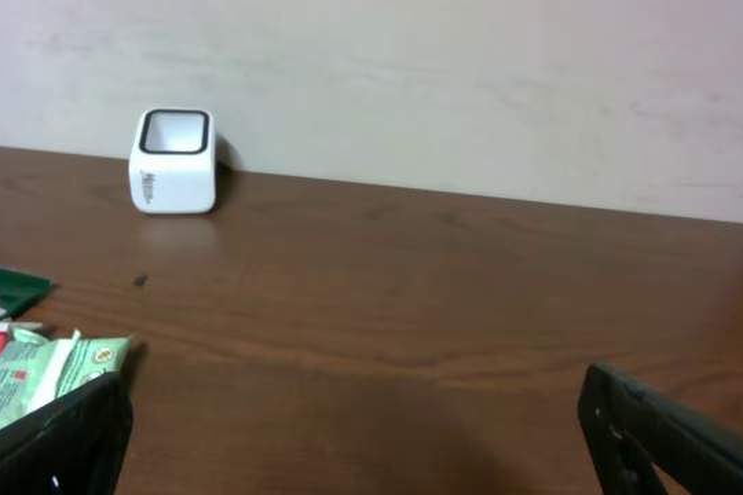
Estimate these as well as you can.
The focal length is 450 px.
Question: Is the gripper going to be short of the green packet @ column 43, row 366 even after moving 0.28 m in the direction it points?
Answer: no

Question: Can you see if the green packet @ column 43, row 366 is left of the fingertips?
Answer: yes

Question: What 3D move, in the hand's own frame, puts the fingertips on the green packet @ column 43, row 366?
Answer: 0.185 m to the left, then 0.108 m down, then 0.141 m forward

